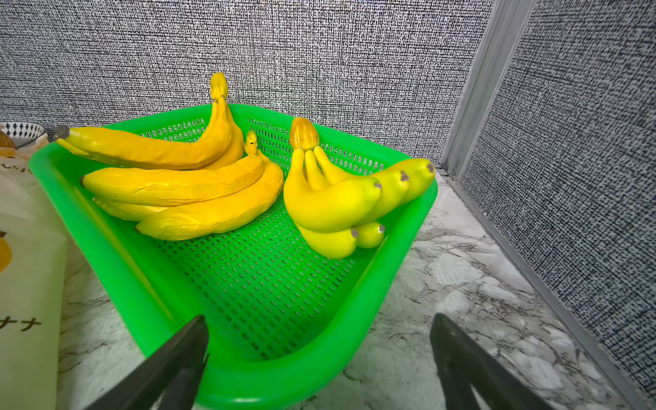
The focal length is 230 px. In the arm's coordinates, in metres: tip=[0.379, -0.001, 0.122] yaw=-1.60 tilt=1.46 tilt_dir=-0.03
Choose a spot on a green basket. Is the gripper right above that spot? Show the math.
Green basket: at (288, 305)
Spot straight below the gripper: (320, 353)
Offset right in the picture ≈ -0.027 m
Offset up in the picture ≈ 0.076 m
Picture right, in the arm's axes = (cos(yaw), sin(yaw)) = (cos(-1.60), sin(-1.60)) = (-0.029, -1.000)
Picture up, in the arm's axes = (-sin(yaw), cos(yaw)) = (1.000, -0.029)
Move = offset right × picture right + offset up × picture up = -0.027 × (-0.029, -1.000) + 0.076 × (1.000, -0.029) = (0.077, 0.025) m
Target = tip + move = (0.379, -0.001) + (0.077, 0.025) = (0.456, 0.024) m
Distance to move = √(0.077² + 0.025²) = 0.081 m
Lined up (within 0.02 m)? 0.081 ≥ 0.02, so no
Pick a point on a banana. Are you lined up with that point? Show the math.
Banana: at (329, 209)
Spot straight below the gripper: (320, 353)
Offset right in the picture ≈ 0.007 m
Offset up in the picture ≈ 0.101 m
Picture right, in the arm's axes = (cos(yaw), sin(yaw)) = (cos(-1.60), sin(-1.60)) = (-0.029, -1.000)
Picture up, in the arm's axes = (-sin(yaw), cos(yaw)) = (1.000, -0.029)
Move = offset right × picture right + offset up × picture up = 0.007 × (-0.029, -1.000) + 0.101 × (1.000, -0.029) = (0.101, -0.010) m
Target = tip + move = (0.379, -0.001) + (0.101, -0.010) = (0.480, -0.011) m
Distance to move = √(0.101² + (-0.010)²) = 0.101 m
Lined up (within 0.02 m)? 0.101 ≥ 0.02, so no
